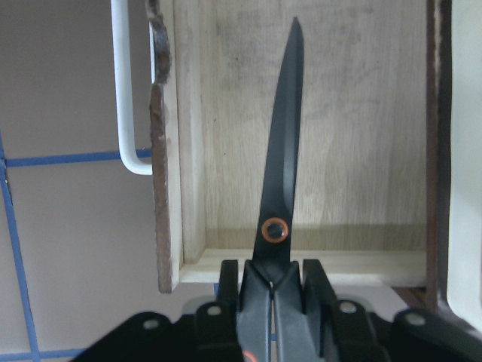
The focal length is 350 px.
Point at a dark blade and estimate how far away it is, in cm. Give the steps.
Pixel: (272, 256)
Edges: (268, 280), (300, 25)
Size in the image = √((300 - 268)² + (280 - 25)²) = 257 px
Real size ≈ 9.9 cm
Depth = focal length × real size / size in the image = 350 × 9.9 / 257 = 13.5 cm
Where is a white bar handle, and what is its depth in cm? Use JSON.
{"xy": [121, 41], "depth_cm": 25.4}
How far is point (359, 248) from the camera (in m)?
0.284
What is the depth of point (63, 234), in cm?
41.1
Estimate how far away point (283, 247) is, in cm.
13.5
